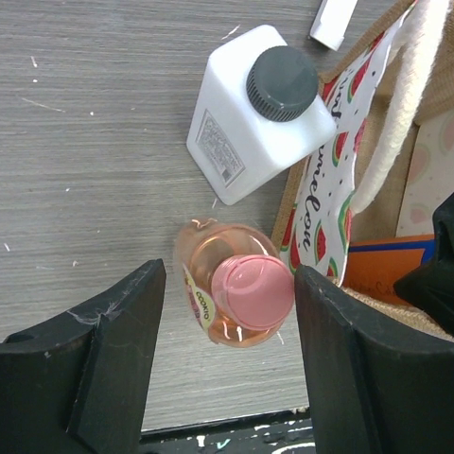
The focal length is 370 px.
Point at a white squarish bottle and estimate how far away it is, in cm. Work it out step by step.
Location: (262, 117)
Edge pixels: (213, 52), (289, 166)
Apparent size = sqrt((289 - 213)^2 + (166 - 52)^2) = 137 px
Physical size: about 7.3 cm
Depth = focal length * physical size / apparent size = 370 * 7.3 / 137 = 19.7 cm
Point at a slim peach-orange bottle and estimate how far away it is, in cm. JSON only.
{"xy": [238, 284], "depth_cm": 14.7}
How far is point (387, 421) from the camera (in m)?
0.064
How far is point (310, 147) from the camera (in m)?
0.202
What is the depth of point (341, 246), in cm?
22.6
